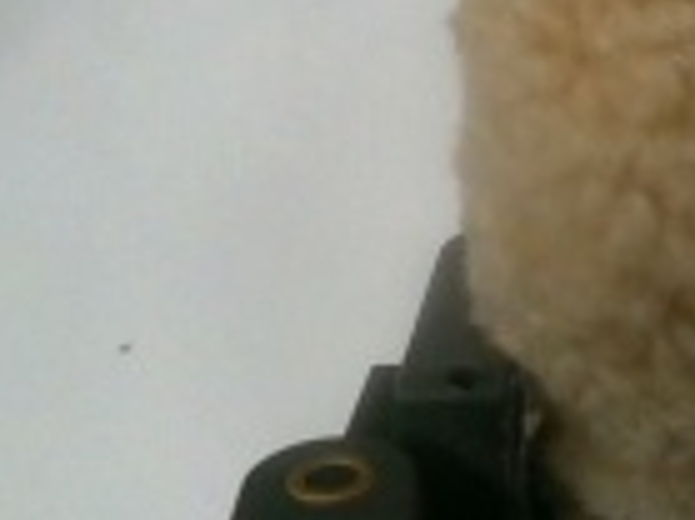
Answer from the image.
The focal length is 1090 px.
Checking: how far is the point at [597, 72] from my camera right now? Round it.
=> 0.07 meters.
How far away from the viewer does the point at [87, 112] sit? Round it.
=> 0.23 meters.
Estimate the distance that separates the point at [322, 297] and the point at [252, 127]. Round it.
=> 0.04 meters.
